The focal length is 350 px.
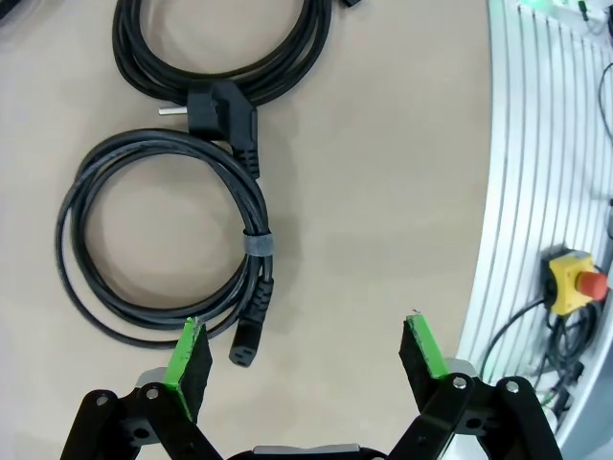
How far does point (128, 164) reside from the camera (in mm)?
211

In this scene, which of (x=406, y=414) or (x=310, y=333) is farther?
(x=406, y=414)

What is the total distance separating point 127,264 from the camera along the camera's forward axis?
225 millimetres

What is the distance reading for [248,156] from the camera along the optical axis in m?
0.19

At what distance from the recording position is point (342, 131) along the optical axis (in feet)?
0.73

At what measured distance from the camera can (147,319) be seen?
0.22 metres

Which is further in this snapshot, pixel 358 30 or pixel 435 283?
pixel 435 283

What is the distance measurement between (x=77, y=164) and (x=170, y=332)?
0.14m

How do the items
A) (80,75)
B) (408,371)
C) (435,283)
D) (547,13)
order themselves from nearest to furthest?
1. (408,371)
2. (80,75)
3. (435,283)
4. (547,13)

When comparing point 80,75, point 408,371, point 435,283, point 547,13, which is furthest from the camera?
point 547,13

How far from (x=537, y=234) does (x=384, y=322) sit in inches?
13.27

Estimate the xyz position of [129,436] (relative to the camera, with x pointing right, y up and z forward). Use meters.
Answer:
(-0.057, -0.065, 0.090)

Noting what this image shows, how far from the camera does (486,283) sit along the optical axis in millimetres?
438

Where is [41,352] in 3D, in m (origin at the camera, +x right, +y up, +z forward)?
(-0.234, -0.103, 0.233)

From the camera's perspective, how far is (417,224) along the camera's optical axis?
0.24 meters

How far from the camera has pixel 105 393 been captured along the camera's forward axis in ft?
0.29

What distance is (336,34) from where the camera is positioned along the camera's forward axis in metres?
0.21

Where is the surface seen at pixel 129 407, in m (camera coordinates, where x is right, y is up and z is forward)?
(-0.056, -0.054, 0.091)

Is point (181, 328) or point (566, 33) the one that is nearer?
point (181, 328)

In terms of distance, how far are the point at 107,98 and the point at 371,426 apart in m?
0.35

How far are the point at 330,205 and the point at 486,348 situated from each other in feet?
1.32

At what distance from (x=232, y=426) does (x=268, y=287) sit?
0.15 m

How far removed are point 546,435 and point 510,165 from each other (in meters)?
0.42
